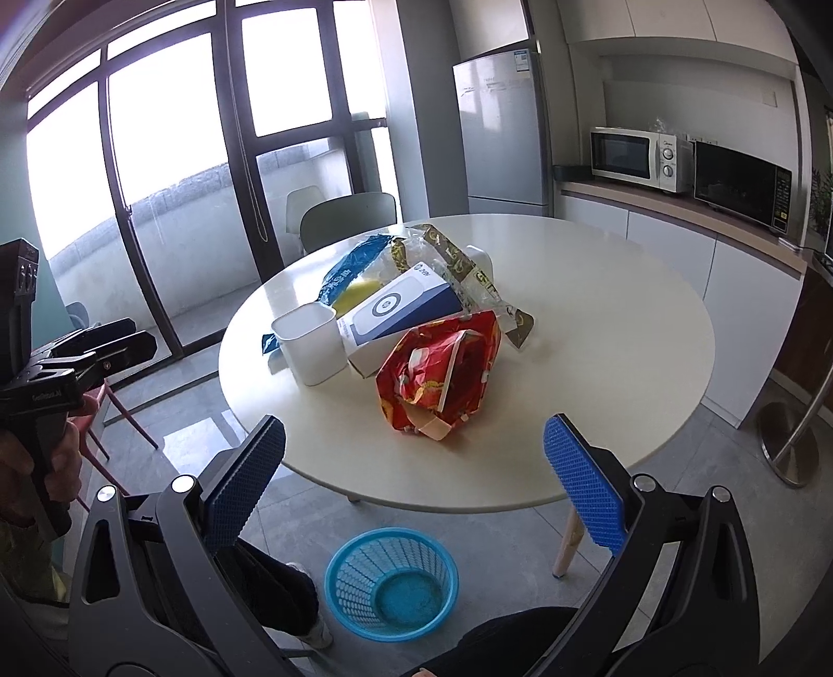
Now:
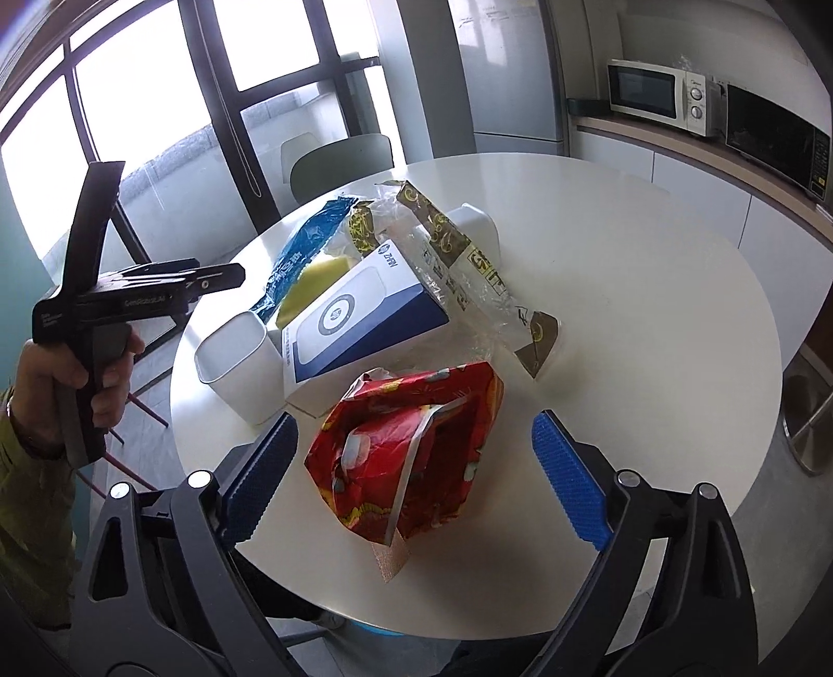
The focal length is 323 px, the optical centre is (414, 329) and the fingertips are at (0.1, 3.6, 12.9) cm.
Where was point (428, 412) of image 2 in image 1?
[462, 332]
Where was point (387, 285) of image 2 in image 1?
[424, 285]
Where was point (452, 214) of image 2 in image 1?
[462, 249]
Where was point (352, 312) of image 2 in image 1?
[399, 302]
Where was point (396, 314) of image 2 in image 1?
[430, 300]
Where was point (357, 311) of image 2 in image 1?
[403, 301]
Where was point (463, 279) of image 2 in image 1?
[469, 290]
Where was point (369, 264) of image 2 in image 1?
[409, 275]
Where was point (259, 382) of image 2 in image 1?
[325, 347]
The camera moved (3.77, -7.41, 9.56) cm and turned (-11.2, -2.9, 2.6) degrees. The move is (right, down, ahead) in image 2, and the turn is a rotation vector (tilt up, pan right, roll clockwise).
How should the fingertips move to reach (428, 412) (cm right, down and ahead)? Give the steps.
Match in image 1: (462, 332)
Lens distortion: small
Without the rotation = (462, 332) rotated by (11.2, 2.9, -2.6) degrees = (479, 265)
Shift in y = 265 − 412 = -147 px
Pixels from centre = 265 − 329 = -64 px
Depth = (focal length × move down − pixels from centre × move ahead) ÷ shift = (323 × (-7.41) − (-64) × 9.56) ÷ (-147) = (-2393.43 − (-611.84)) ÷ (-147) = -1781.59 ÷ (-147) = 12.1 cm
Right of the camera = (x − centre x) × depth ÷ focal length = (428 − 414) × 12.1 ÷ 323 = 0.5 cm
Down from the camera = (y − centre y) × depth ÷ focal length = (412 − 329) × 12.1 ÷ 323 = 3.1 cm
From the fingertips = (right, down, depth) − fingertips = (0.5, 3.1, 12.1) − (0.1, 3.6, 12.9) = (0.4, -0.5, -0.8) cm
Between the fingers? yes
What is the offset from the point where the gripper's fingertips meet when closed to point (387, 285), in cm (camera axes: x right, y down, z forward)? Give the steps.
Match in image 1: (424, 285)
Lens distortion: small
Without the rotation = (424, 285) rotated by (11.2, 2.9, -2.6) degrees = (438, 217)
Shift in y = 217 − 285 = -68 px
Pixels from centre = 217 − 329 = -112 px
Depth = (focal length × move down − pixels from centre × move ahead) ÷ shift = (323 × (-7.41) − (-112) × 9.56) ÷ (-68) = (-2393.43 − (-1070.72)) ÷ (-68) = -1322.71 ÷ (-68) = 19.5 cm
Right of the camera = (x − centre x) × depth ÷ focal length = (387 − 414) × 19.5 ÷ 323 = -1.6 cm
Down from the camera = (y − centre y) × depth ÷ focal length = (285 − 329) × 19.5 ÷ 323 = -2.7 cm
From the fingertips = (right, down, depth) − fingertips = (-1.6, -2.7, 19.5) − (0.1, 3.6, 12.9) = (-1.7, -6.3, 6.6) cm
Between the fingers? no
